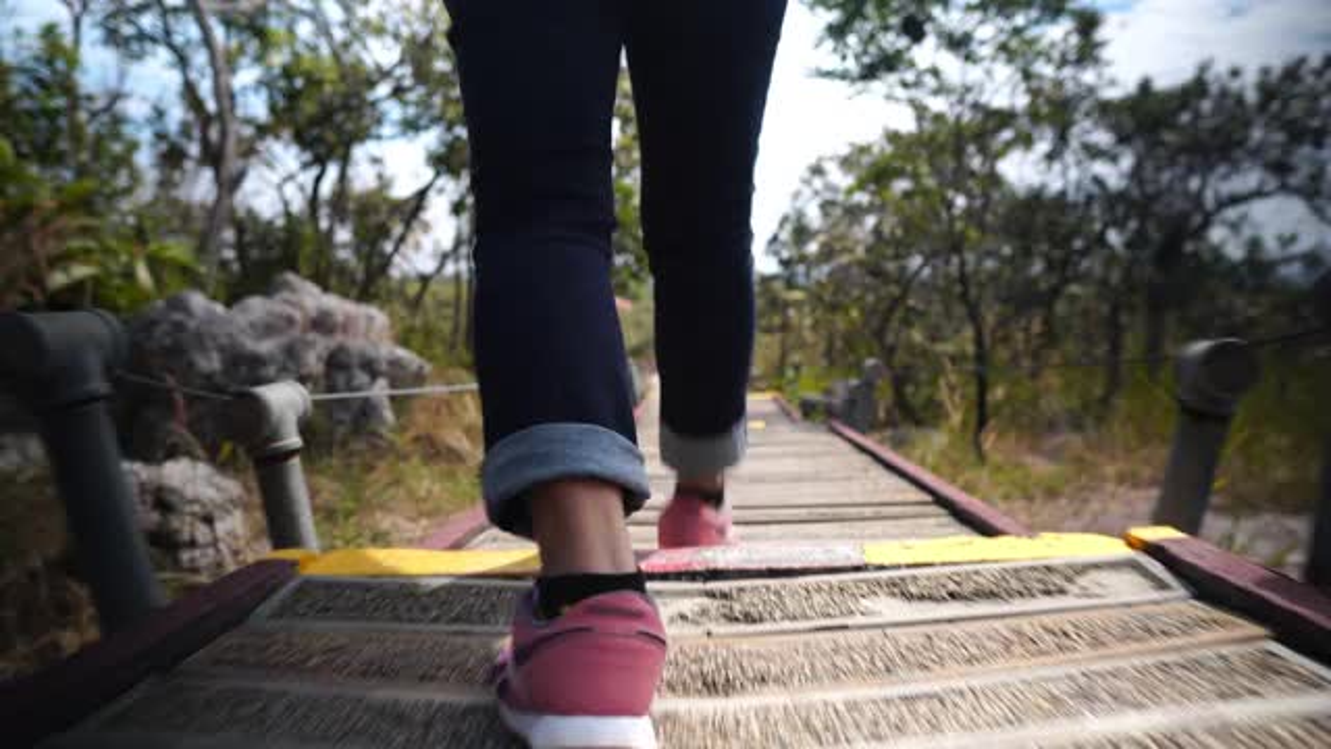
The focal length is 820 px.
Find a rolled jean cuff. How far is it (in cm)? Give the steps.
Pixel: (554, 465)
Opposite edges: (481, 481), (641, 454)
Apparent span = √((641 - 481)² + (481 - 454)²) = 162 px
Real span ≈ 16.4 cm
Distance from the camera = focal length × real span / apparent span = 820 × 16.4 / 162 = 83.0 cm
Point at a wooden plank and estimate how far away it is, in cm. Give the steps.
Pixel: (816, 512)
Opposite edges: (629, 521), (945, 512)
Apparent span = √((945 - 629)² + (521 - 512)²) = 316 px
Real span ≈ 81.0 cm
Distance from the camera = focal length × real span / apparent span = 820 × 81.0 / 316 = 210.2 cm
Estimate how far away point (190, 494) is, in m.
2.637
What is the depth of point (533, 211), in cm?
87.7
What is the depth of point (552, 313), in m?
0.853
